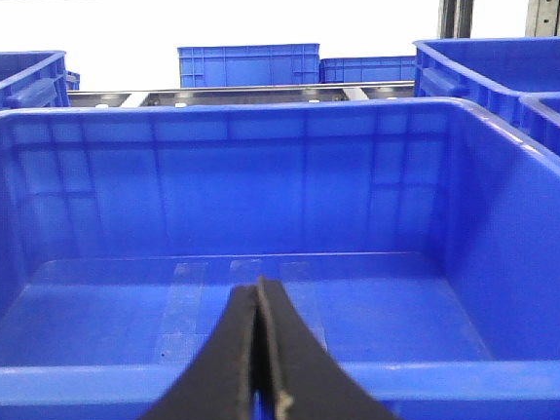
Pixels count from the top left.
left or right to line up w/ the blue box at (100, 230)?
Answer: Going by the photo, left.
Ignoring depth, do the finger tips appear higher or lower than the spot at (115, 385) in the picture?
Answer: The finger tips are higher in the picture.
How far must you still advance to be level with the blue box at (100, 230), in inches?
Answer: Around 12.9 inches forward.
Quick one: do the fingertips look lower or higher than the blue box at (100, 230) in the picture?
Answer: In the picture, the fingertips appear lower than the blue box at (100, 230).
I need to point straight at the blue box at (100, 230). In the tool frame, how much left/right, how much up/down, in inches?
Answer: The gripper should go 5.8 inches left and 5.2 inches down.
